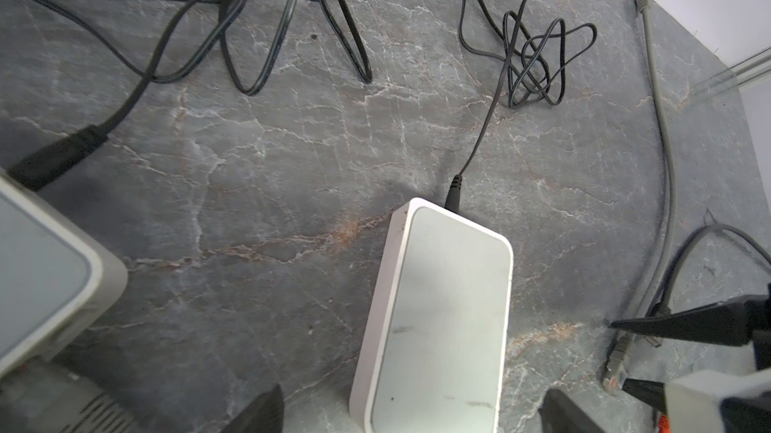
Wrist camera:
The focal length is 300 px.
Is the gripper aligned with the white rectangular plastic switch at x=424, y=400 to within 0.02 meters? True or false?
false

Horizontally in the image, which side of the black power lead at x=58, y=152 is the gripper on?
right

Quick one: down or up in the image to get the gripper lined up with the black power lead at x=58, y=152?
up

